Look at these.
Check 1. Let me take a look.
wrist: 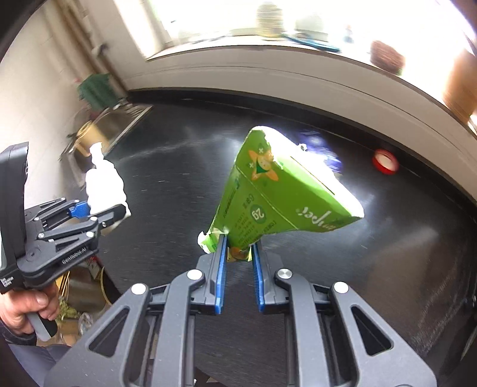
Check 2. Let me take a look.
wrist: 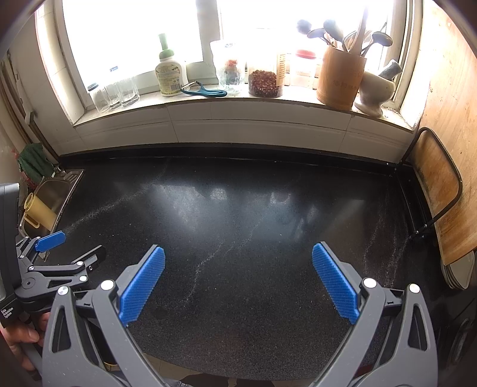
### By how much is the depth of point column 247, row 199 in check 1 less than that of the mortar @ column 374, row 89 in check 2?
18.2cm

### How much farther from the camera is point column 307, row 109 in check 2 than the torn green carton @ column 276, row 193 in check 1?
28.4cm

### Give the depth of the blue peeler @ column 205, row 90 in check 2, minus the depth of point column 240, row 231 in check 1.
27.9cm

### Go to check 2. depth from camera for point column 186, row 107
approximately 38.6cm

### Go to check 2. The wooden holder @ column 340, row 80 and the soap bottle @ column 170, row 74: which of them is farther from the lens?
the soap bottle

